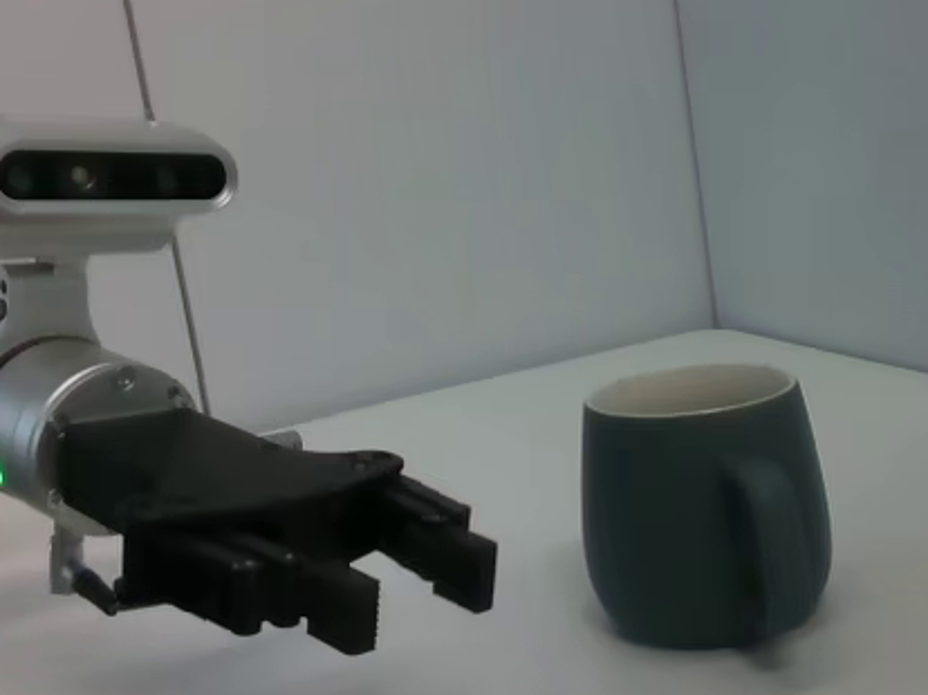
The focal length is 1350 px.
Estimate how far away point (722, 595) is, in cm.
48.5
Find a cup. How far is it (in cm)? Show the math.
Position in the image: (702, 485)
Edges: (584, 516), (826, 499)
Apparent size = √((826 − 584)² + (516 − 499)²) = 243 px
Real size ≈ 9.0 cm
Distance from the camera = focal length × real size ÷ apparent size = 1350 × 9.0 ÷ 243 = 50.0 cm
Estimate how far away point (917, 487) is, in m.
0.64
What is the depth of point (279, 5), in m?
0.88
